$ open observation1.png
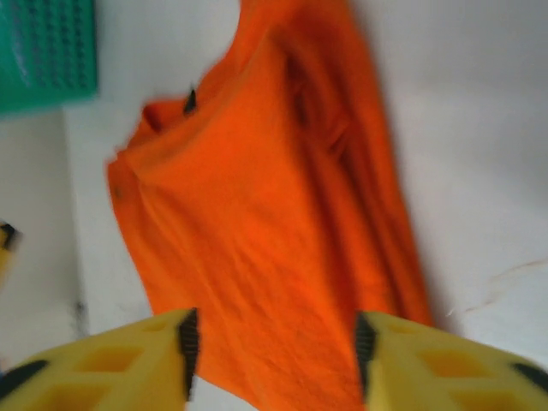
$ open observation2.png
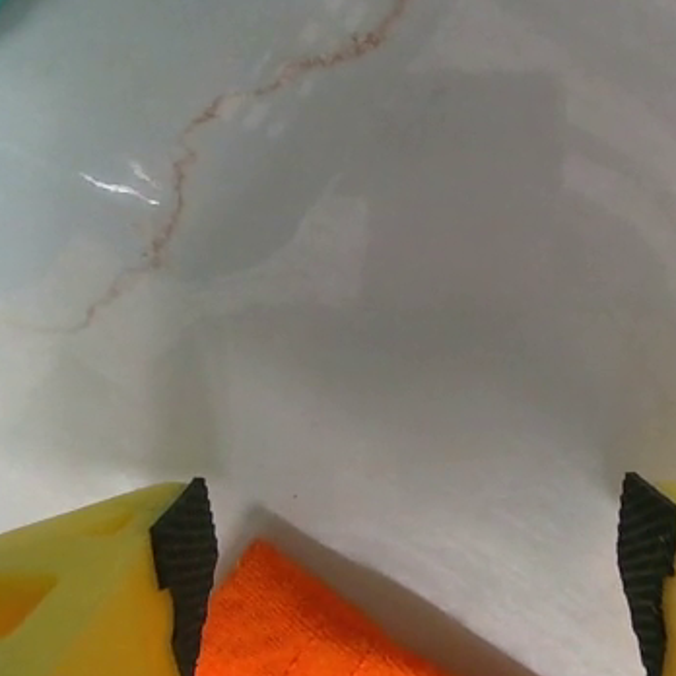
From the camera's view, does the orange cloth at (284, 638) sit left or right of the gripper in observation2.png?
left

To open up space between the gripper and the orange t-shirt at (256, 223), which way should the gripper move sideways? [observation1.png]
right

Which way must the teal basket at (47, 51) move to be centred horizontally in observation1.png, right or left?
right

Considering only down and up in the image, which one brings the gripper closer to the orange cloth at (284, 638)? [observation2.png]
down

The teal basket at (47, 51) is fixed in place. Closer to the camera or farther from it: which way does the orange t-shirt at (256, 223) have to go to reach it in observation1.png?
farther

